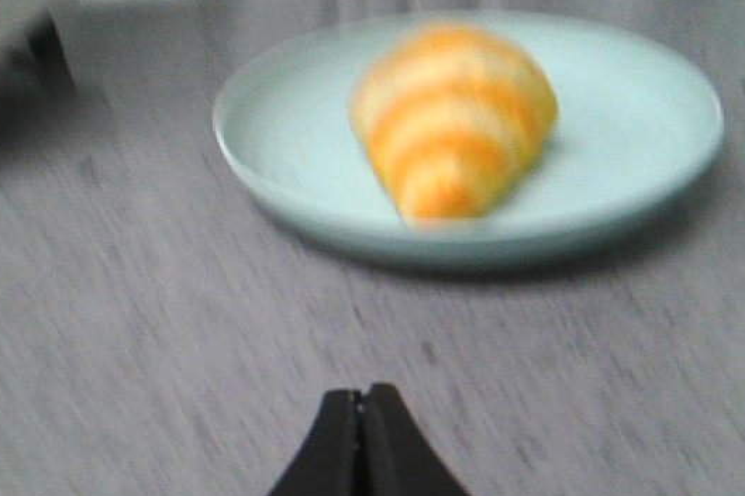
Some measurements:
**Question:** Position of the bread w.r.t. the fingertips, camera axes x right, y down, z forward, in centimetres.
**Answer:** [3.1, -8.1, 13.5]

